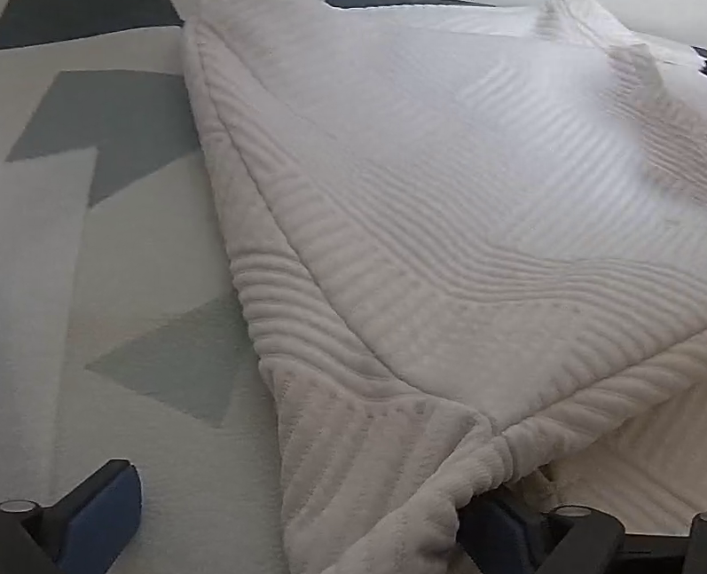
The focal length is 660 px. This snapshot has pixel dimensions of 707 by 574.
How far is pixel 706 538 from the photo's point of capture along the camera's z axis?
0.277ft

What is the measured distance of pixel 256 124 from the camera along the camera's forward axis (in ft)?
0.751

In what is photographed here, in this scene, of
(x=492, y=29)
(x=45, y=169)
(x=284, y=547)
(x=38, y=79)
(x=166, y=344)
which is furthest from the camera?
(x=492, y=29)

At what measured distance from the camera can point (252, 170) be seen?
0.213 m

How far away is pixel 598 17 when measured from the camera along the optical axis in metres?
0.347

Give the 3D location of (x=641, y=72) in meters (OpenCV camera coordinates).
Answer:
(0.152, -0.113, 0.310)

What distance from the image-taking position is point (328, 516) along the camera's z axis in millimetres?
139

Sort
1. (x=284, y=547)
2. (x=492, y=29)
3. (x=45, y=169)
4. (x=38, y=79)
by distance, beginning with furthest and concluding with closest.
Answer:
1. (x=492, y=29)
2. (x=38, y=79)
3. (x=45, y=169)
4. (x=284, y=547)

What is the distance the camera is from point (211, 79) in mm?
241

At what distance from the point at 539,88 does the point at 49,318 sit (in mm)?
230

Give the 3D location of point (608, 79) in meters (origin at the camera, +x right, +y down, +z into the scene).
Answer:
(0.131, -0.106, 0.308)

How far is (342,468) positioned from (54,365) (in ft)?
0.293

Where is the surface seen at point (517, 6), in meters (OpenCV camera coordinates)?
(0.108, -0.180, 0.390)

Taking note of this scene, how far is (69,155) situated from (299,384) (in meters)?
0.144

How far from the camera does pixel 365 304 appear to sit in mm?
178

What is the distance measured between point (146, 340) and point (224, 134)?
81 millimetres

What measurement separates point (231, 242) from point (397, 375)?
0.233ft

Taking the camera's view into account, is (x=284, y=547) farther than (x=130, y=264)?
No

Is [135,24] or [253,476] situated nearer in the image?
[253,476]

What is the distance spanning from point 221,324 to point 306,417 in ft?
0.162

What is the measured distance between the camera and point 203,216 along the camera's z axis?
22.2 cm

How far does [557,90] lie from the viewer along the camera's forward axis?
291mm

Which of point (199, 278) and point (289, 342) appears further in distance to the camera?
point (199, 278)
